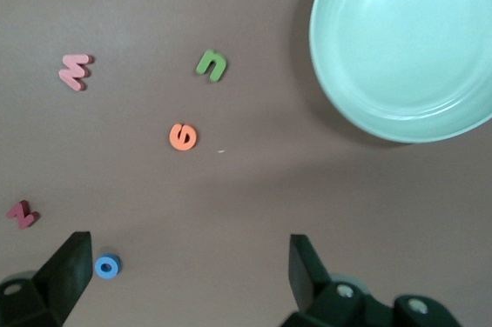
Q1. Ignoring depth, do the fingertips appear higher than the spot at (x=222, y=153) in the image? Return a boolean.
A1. False.

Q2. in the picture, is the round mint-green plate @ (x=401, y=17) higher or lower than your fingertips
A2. The round mint-green plate @ (x=401, y=17) is higher in the picture.

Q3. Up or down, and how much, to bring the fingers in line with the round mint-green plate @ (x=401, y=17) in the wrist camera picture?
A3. Target offset 0.135 m up.

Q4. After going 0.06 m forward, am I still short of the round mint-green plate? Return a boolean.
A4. true

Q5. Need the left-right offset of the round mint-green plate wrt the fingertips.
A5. Around 0.181 m to the right.

